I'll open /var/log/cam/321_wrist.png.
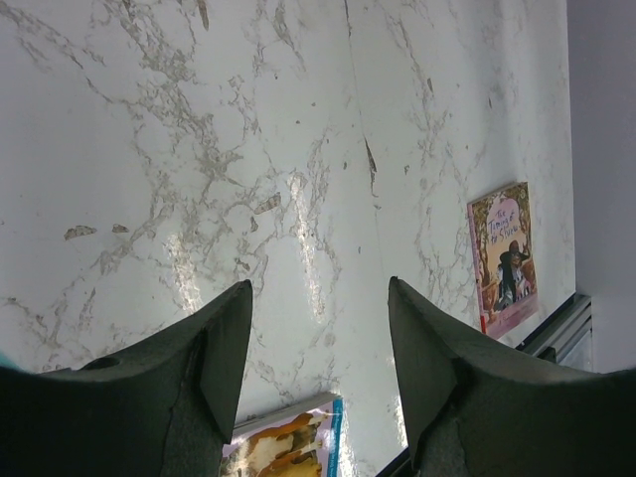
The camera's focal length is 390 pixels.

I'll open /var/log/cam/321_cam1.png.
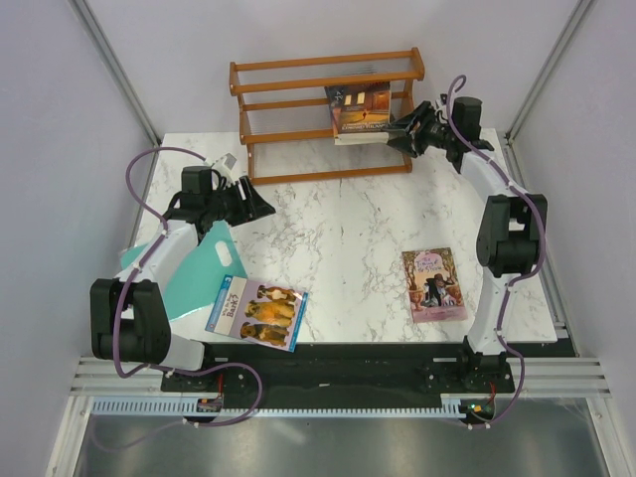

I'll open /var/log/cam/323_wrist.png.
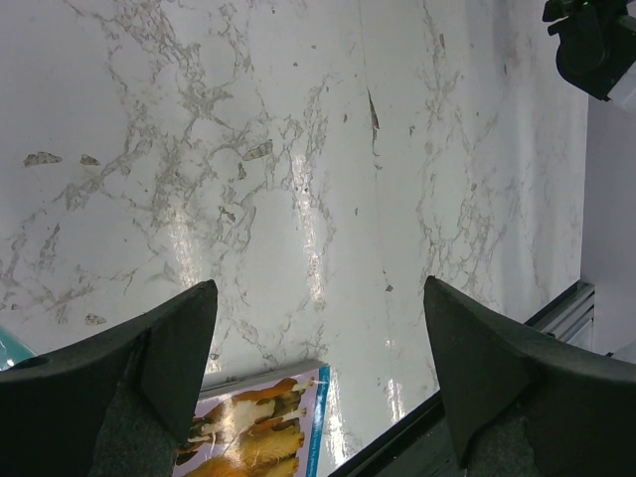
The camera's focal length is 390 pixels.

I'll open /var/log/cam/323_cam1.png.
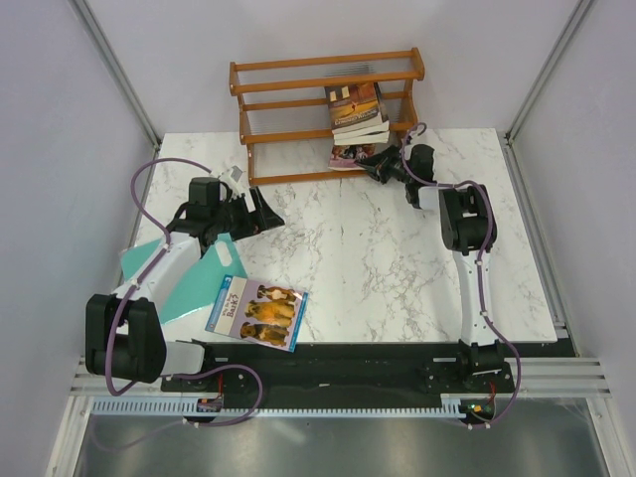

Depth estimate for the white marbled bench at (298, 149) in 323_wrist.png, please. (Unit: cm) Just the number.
29.6
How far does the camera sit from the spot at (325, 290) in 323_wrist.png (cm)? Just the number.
33.0
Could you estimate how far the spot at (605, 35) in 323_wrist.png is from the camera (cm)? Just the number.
34.1
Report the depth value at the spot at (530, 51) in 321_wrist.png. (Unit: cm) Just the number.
56.3
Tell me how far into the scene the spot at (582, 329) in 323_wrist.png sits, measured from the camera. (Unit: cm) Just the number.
75.3
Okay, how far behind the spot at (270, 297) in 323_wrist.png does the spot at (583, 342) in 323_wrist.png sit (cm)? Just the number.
47.0
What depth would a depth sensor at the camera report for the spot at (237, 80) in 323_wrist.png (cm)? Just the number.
25.9
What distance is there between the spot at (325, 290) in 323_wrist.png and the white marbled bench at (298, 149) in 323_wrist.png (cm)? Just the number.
11.8
